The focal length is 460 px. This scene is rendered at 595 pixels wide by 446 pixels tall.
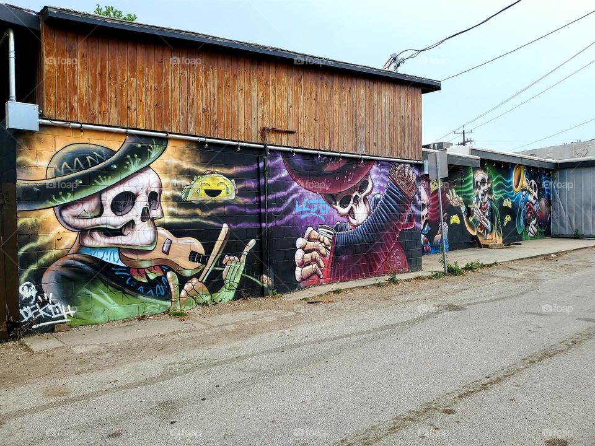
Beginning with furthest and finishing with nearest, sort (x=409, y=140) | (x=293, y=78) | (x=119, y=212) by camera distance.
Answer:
(x=409, y=140) → (x=293, y=78) → (x=119, y=212)

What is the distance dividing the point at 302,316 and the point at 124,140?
13.6 feet

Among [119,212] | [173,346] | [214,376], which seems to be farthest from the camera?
[119,212]

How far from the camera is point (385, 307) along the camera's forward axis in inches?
328

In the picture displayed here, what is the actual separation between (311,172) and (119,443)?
24.2ft

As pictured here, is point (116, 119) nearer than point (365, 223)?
Yes

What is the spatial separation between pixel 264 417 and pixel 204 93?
20.8 ft

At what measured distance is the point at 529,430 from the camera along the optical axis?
11.6ft

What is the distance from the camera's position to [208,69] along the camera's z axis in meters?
8.61

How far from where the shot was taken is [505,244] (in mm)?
19125

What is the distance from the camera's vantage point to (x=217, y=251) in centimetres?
868

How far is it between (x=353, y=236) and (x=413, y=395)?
22.5ft

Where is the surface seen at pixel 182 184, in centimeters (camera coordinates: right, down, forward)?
(-204, -68, 821)

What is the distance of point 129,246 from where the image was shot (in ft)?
25.0

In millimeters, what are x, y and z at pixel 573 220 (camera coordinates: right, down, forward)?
(13241, -134, 22141)

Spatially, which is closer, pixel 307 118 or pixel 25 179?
pixel 25 179

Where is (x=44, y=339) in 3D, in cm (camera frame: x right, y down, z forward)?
(-358, 165, 654)

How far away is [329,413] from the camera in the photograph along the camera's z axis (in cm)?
393

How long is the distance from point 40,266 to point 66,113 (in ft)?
7.73

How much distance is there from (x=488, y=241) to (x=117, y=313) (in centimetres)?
1492

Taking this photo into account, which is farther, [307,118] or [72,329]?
[307,118]

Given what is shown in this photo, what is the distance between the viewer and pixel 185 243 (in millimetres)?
8242

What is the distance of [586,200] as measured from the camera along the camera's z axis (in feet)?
70.8
